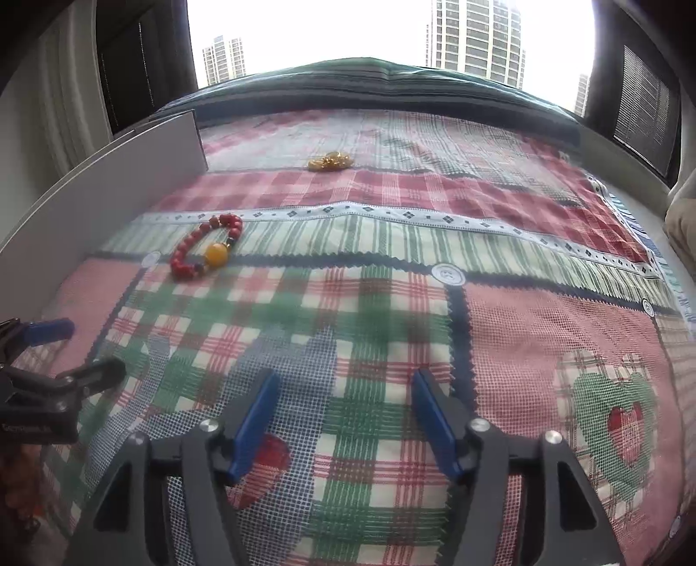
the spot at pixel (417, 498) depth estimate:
0.091 m.
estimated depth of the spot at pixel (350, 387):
0.130 m.
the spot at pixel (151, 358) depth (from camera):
0.144 m.
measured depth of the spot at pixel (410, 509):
0.088 m.
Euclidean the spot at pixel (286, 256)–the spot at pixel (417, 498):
0.179 m.
